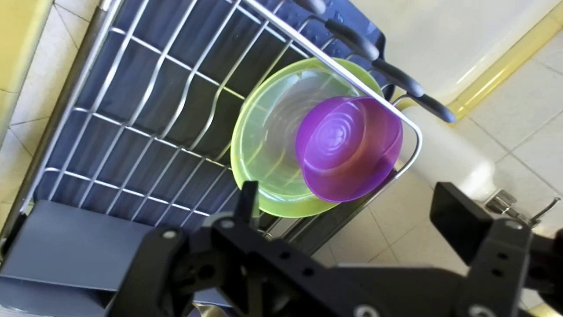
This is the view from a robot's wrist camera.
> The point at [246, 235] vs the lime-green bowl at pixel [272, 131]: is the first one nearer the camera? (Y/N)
Y
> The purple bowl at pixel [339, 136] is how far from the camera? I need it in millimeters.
376 mm
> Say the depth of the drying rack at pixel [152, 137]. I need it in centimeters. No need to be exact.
34 cm
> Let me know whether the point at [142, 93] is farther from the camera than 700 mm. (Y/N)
N
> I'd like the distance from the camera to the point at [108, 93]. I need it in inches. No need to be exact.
12 in
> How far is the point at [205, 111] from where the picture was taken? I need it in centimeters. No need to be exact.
34 cm
